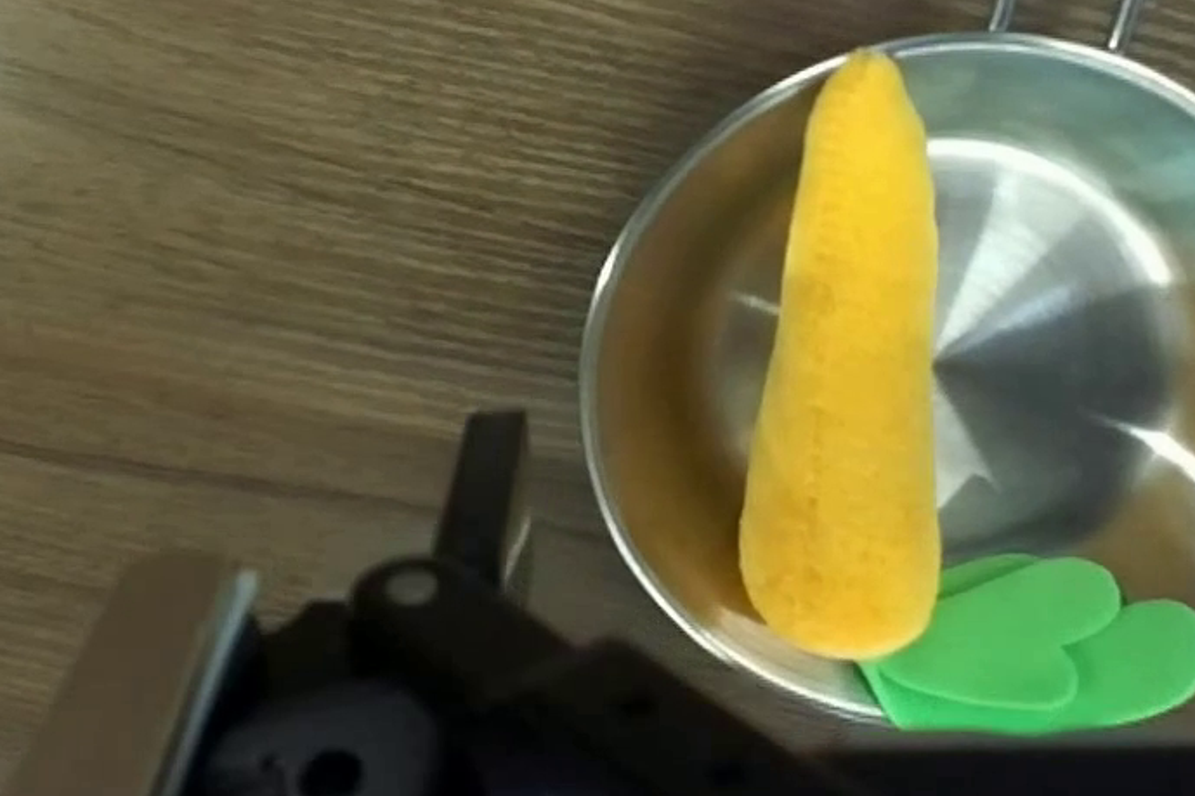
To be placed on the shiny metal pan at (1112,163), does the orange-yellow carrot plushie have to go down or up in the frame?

Up.

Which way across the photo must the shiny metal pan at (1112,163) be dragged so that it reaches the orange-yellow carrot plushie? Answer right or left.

Left.

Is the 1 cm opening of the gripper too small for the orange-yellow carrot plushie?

Yes.

